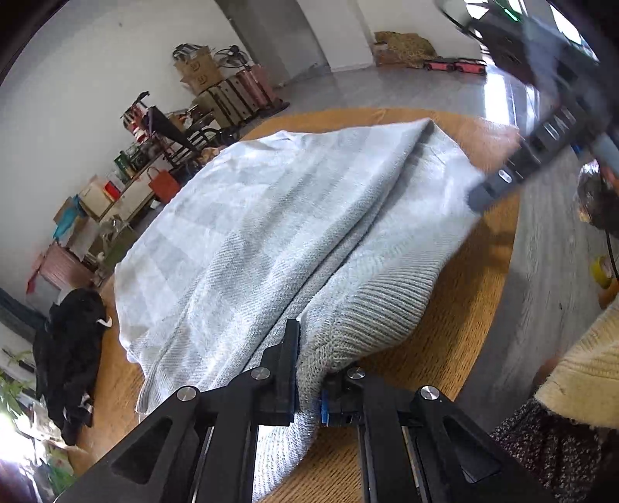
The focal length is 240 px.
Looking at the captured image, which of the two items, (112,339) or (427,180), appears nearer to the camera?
(427,180)

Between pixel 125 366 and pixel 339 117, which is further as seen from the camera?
pixel 339 117

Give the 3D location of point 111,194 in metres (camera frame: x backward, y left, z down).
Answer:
(-1.686, 1.961, -0.693)

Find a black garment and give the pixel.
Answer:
(70,356)

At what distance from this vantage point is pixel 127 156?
1763 millimetres

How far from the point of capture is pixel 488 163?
8.01 inches

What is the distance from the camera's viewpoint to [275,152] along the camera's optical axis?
404 millimetres

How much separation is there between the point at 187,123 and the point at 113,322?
260.8 centimetres

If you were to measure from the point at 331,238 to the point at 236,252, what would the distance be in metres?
0.110

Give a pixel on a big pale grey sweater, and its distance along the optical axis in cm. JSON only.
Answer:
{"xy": [294, 217], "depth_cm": 26.5}

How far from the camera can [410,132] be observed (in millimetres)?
248

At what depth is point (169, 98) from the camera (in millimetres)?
1967

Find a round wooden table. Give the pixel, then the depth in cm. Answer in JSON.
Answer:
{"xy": [457, 329], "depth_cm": 14.0}

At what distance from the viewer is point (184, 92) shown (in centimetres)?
204.9

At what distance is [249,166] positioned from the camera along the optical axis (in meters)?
0.420

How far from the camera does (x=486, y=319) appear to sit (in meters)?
0.134

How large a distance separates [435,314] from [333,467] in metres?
0.131

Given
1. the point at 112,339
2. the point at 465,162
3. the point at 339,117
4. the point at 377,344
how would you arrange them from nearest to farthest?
the point at 377,344 < the point at 465,162 < the point at 112,339 < the point at 339,117

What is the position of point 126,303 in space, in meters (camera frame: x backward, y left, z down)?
(-0.336, 0.330, 0.072)

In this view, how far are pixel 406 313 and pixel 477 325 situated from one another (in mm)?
80
